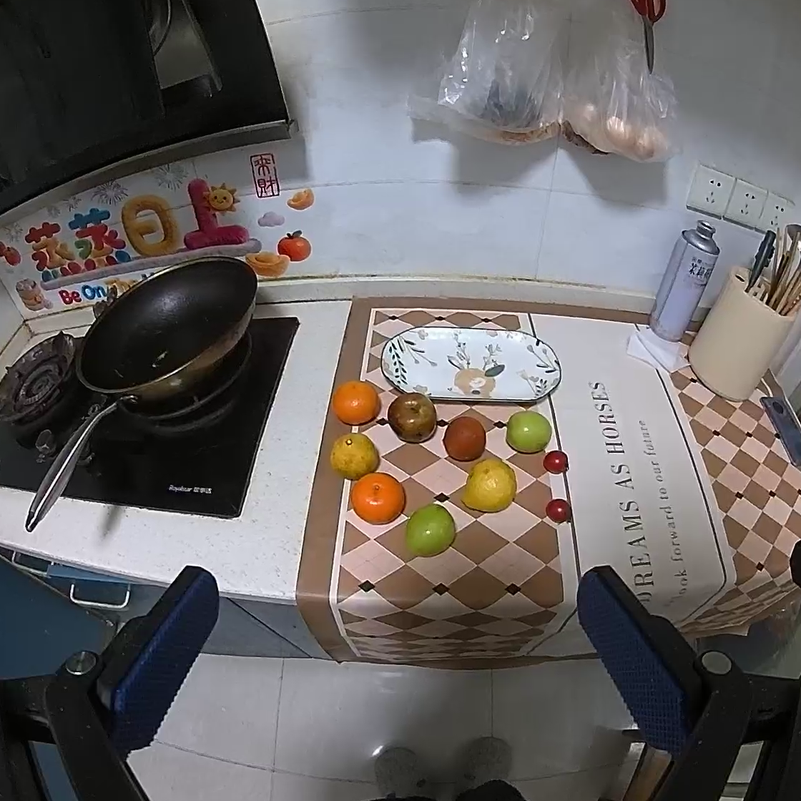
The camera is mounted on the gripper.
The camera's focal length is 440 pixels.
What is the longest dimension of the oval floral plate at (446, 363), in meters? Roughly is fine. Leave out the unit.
0.28

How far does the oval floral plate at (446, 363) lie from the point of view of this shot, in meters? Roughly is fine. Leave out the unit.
0.69

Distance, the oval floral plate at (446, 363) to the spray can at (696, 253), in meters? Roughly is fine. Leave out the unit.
0.50

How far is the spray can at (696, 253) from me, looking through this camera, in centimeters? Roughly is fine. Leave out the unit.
58

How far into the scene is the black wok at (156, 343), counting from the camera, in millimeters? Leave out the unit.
665

